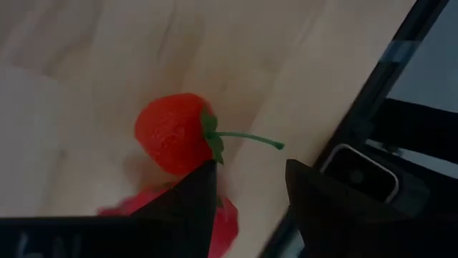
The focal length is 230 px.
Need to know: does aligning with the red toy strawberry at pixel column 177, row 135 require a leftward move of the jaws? Yes
